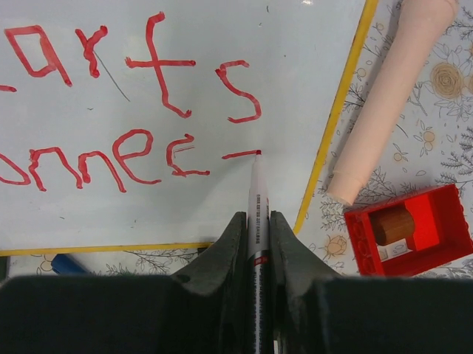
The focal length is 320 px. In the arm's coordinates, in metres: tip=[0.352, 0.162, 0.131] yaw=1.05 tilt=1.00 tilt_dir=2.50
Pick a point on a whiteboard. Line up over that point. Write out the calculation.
Whiteboard: at (21, 133)
Going straight down, the gripper lands at: (258, 219)
Offset right in the image ~ -0.119 m
Offset up in the image ~ 0.044 m
Image right, in the arm's axes = (cos(yaw), sin(yaw)) = (cos(1.05), sin(1.05)) = (0.498, 0.867)
Image up, in the arm's axes = (-sin(yaw), cos(yaw)) = (-0.867, 0.498)
Move = offset right * image right + offset up * image up = -0.119 * (0.498, 0.867) + 0.044 * (-0.867, 0.498) = (-0.097, -0.081) m
Goal = tip + move = (0.352, 0.162) + (-0.097, -0.081) = (0.255, 0.081) m
Length of the move = sqrt((-0.097)**2 + (-0.081)**2) = 0.126 m
Lined up to begin with (within 0.02 m)? 0.126 >= 0.02, so no
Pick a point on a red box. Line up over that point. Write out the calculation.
Red box: at (438, 243)
Going straight down, the gripper lands at: (258, 219)
Offset right in the image ~ 0.188 m
Offset up in the image ~ -0.022 m
Image right, in the arm's axes = (cos(yaw), sin(yaw)) = (cos(1.05), sin(1.05)) = (0.498, 0.867)
Image up, in the arm's axes = (-sin(yaw), cos(yaw)) = (-0.867, 0.498)
Move = offset right * image right + offset up * image up = 0.188 * (0.498, 0.867) + (-0.022) * (-0.867, 0.498) = (0.113, 0.152) m
Goal = tip + move = (0.352, 0.162) + (0.113, 0.152) = (0.465, 0.314) m
Length of the move = sqrt(0.113**2 + 0.152**2) = 0.189 m
Lined up to begin with (within 0.02 m)? 0.189 >= 0.02, so no
